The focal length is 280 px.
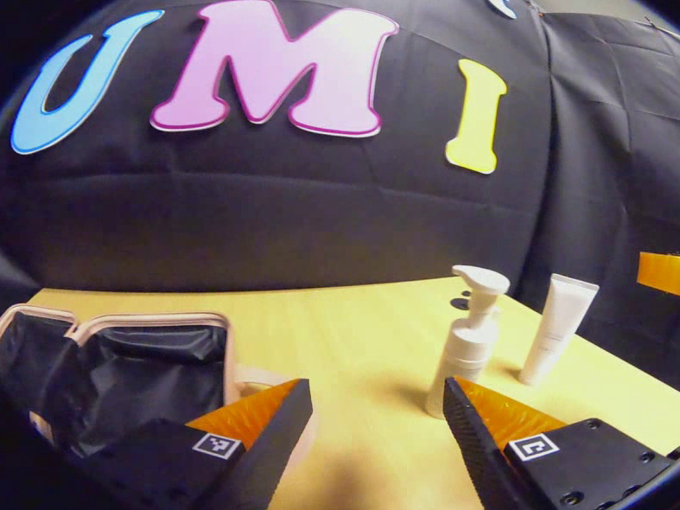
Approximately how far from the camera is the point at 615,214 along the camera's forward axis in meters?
0.490

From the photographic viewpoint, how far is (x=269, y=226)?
0.469 meters

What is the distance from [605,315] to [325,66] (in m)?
0.990

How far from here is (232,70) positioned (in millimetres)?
305

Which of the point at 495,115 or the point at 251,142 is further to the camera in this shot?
the point at 495,115

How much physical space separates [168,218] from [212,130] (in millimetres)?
175

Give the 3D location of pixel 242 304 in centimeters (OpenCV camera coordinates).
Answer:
(-18.3, 10.2, 49.0)

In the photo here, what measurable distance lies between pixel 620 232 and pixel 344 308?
0.799 meters

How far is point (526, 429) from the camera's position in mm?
66

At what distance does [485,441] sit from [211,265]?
50.3 centimetres

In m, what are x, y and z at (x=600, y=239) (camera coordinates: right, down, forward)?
(0.730, -0.054, 0.536)

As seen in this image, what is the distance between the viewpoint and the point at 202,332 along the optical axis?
0.314m

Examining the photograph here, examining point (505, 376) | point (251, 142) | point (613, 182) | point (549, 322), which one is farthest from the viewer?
point (613, 182)

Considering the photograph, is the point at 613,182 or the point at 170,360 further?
the point at 613,182

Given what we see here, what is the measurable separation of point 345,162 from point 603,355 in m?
0.637

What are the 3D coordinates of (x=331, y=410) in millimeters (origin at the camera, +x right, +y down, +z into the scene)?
(-17, 196, 270)

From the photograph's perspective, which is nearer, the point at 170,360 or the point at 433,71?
the point at 170,360

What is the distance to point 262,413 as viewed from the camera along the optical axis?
100 millimetres

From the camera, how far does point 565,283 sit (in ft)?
0.811

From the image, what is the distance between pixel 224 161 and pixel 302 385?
1.246 feet

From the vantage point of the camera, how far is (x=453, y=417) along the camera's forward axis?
0.352 ft

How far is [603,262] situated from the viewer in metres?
0.529

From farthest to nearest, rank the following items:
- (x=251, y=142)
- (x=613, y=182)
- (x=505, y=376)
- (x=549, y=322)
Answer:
(x=613, y=182), (x=251, y=142), (x=505, y=376), (x=549, y=322)
